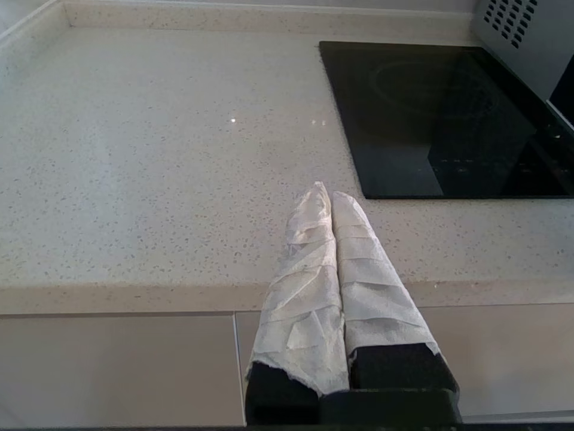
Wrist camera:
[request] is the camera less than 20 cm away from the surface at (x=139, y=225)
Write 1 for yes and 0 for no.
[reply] 0
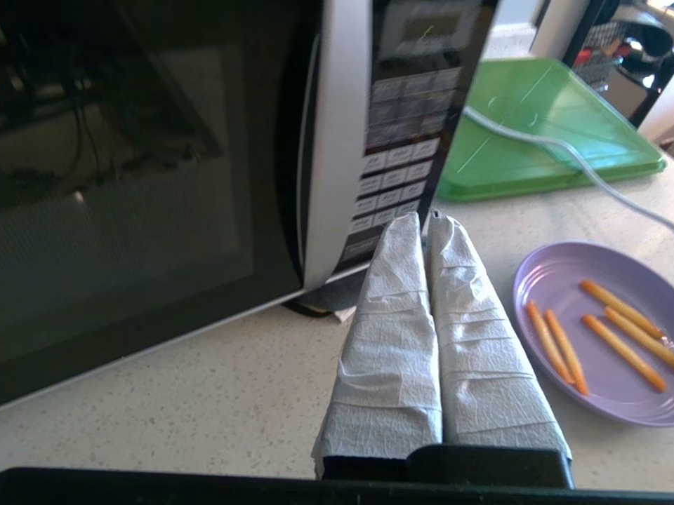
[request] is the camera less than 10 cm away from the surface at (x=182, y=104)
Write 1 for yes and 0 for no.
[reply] 0
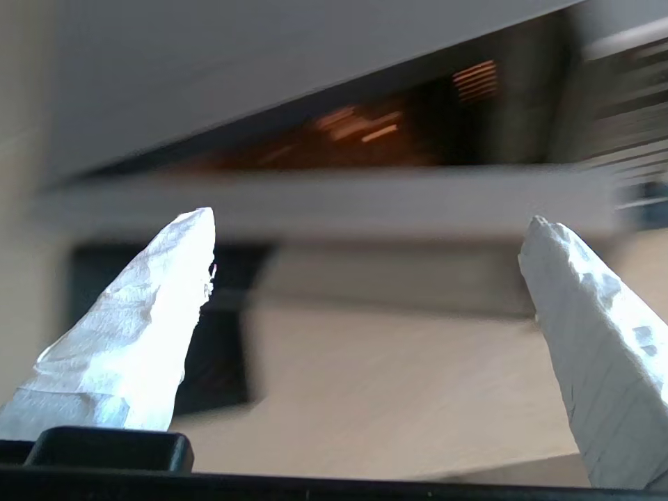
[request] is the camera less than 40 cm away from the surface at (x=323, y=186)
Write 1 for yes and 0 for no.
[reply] 1
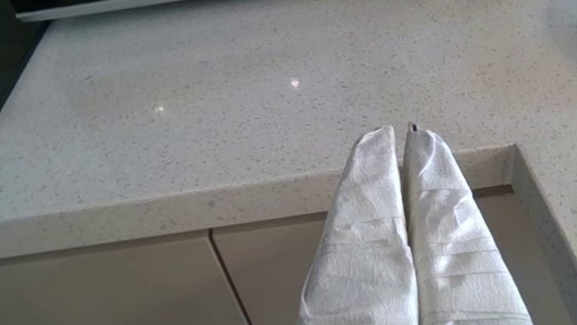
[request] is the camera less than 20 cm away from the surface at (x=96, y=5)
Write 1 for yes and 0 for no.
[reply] 0
